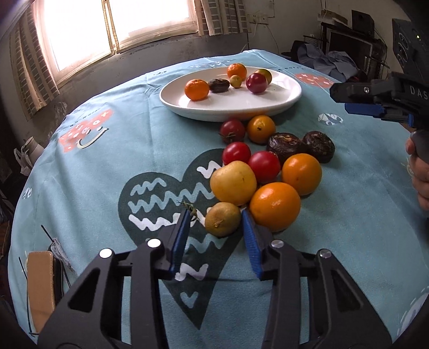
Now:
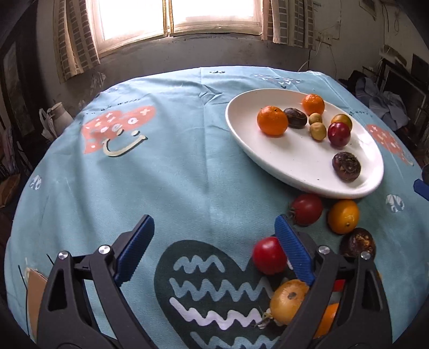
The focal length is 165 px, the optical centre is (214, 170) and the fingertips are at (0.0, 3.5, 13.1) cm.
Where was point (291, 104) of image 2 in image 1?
[217, 77]
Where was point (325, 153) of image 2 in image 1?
[245, 99]
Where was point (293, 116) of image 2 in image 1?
[214, 83]
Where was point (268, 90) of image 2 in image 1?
[195, 72]
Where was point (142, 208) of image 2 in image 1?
[107, 167]
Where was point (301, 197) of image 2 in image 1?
[223, 124]
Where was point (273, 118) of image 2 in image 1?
[194, 86]
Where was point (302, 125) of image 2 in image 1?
[226, 88]
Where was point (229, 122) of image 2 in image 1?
[162, 99]
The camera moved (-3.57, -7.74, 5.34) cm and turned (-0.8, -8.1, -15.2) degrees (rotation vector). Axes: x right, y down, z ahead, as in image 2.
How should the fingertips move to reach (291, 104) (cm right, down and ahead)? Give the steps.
Match in image 1: (217, 77)
Lens distortion: too large to triangulate
Estimated depth ≈ 27.7 cm
Right of the camera ≈ 14.8 cm
Down from the camera ≈ -12.7 cm
Offset = (right, down, depth) − fingertips = (14.8, -12.7, 27.7) − (0.0, 3.5, 13.1) = (14.8, -16.2, 14.6) cm
Between the fingers? no
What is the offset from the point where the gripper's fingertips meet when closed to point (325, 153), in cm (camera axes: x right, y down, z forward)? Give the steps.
Match in image 1: (245, 99)
Lens distortion: too large to triangulate
Estimated depth ≈ 19.3 cm
Right of the camera ≈ 15.6 cm
Down from the camera ≈ -2.4 cm
Offset = (right, down, depth) − fingertips = (15.6, -2.4, 19.3) − (0.0, 3.5, 13.1) = (15.6, -5.9, 6.2) cm
Between the fingers? no
